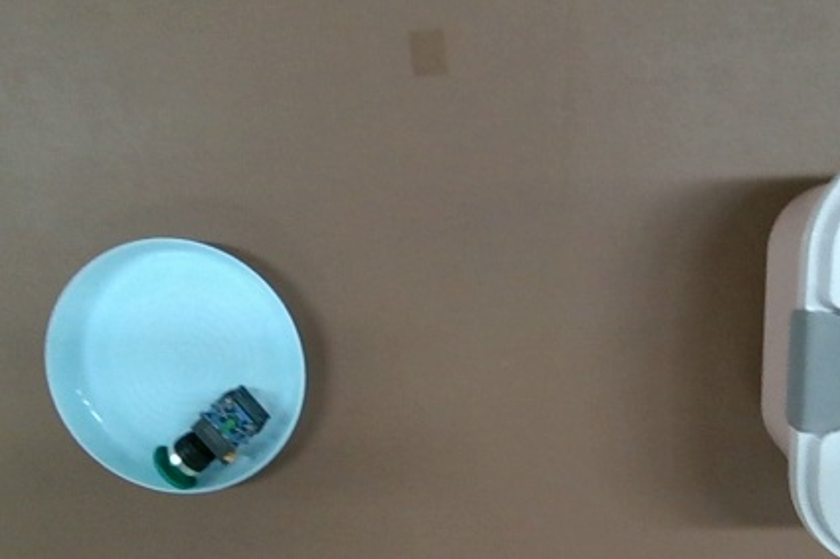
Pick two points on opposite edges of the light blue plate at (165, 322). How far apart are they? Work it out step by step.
Actual size: about 18.4 cm
Opposite edges: (46, 366), (303, 366)
Apparent size = 303 - 46 = 257 px
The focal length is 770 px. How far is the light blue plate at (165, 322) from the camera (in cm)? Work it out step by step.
Depth = focal length * actual size / apparent size = 770 * 18.4 / 257 = 55.1 cm
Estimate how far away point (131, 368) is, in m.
0.556
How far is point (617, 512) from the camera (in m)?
0.574
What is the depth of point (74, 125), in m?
0.528
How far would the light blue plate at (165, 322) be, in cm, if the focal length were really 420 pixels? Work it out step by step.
Depth = focal length * actual size / apparent size = 420 * 18.4 / 257 = 30.1 cm
